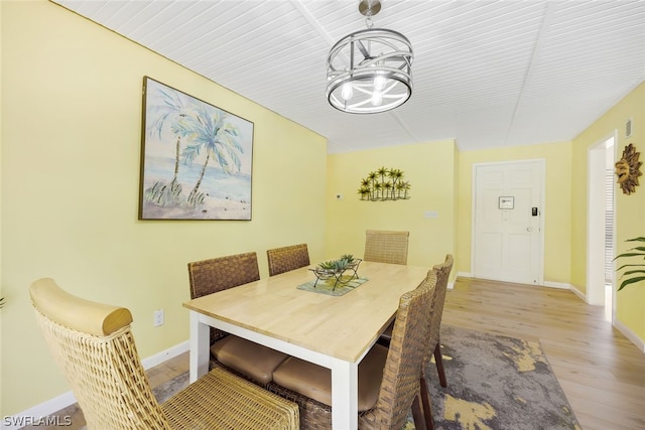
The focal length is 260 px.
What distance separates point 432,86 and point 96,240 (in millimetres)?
2926

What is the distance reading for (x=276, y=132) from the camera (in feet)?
10.4

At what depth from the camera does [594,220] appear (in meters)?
3.48

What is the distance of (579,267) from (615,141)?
1.91 meters

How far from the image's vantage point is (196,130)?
2236 mm

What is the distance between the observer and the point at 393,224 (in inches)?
176

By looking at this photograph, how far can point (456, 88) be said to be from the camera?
2463 millimetres

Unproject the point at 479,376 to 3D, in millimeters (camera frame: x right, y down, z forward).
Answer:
(1140, 1173, 1917)

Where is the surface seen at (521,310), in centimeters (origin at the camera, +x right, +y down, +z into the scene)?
(244, 117, 323)

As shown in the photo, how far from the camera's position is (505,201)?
4586 mm

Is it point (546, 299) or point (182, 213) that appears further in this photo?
point (546, 299)

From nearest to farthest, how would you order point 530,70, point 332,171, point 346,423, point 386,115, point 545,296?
point 346,423
point 530,70
point 386,115
point 545,296
point 332,171

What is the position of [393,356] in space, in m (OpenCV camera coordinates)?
(0.24, 0.49, 0.90)

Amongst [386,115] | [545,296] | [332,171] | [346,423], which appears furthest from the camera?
[332,171]

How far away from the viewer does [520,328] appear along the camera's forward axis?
272 cm

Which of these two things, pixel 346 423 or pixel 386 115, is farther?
pixel 386 115

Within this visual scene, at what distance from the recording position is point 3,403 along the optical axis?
141 cm

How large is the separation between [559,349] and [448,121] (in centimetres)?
260

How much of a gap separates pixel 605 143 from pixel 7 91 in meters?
5.33

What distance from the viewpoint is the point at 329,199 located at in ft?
17.2

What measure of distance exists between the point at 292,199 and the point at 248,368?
7.87 feet

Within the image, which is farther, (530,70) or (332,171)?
(332,171)

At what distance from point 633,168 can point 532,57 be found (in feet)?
5.06
